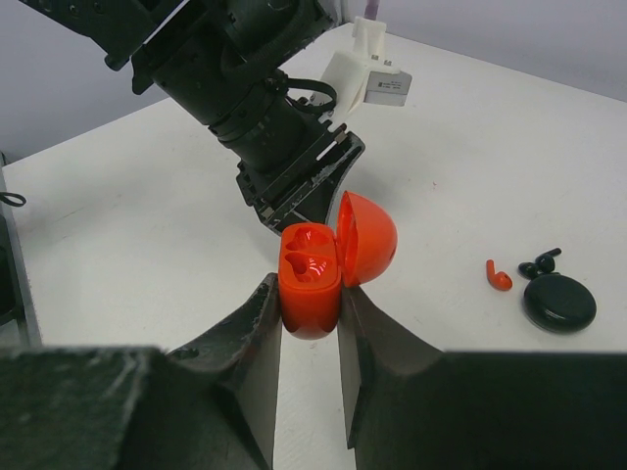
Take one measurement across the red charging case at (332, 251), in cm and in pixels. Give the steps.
Actual span ≈ 4.7 cm
Edge pixels: (282, 310), (374, 204)
Span in the image = √((374 - 282)² + (310 - 204)²) = 140 px
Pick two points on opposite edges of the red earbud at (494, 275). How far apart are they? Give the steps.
Actual span ≈ 2.8 cm
Edge pixels: (486, 266), (508, 289)
Span in the image = √((508 - 486)² + (289 - 266)²) = 32 px
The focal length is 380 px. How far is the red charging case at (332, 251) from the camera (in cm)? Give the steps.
Depth = focal length × actual span / span in the image = 380 × 4.7 / 140 = 12.8 cm
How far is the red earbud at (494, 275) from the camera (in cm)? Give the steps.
Depth = focal length × actual span / span in the image = 380 × 2.8 / 32 = 33.2 cm
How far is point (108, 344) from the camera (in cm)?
33.6
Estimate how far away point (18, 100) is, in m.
0.610
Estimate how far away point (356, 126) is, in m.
0.524
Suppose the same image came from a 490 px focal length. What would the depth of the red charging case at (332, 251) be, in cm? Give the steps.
Depth = focal length × actual span / span in the image = 490 × 4.7 / 140 = 16.4 cm
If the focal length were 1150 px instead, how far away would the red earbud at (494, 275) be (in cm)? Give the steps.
Depth = focal length × actual span / span in the image = 1150 × 2.8 / 32 = 100.6 cm
